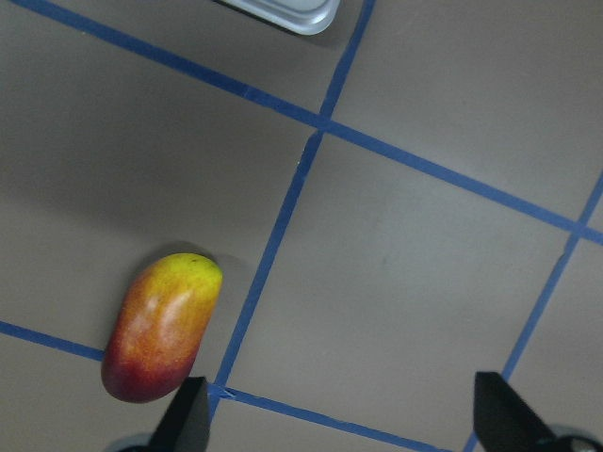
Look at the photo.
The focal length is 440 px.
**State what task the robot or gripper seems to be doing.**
Probably reaching to pick up the fruit

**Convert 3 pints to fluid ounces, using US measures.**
48 US fluid ounces

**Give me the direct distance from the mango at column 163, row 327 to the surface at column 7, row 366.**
Approx. 0.157m.

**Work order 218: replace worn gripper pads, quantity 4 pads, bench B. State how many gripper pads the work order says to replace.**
The work order says to replace 4 gripper pads.

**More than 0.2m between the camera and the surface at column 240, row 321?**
Yes.

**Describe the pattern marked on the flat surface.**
Straight lines cross one another to form a grid of large cells on the plain grey surface.

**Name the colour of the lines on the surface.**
Dark blue

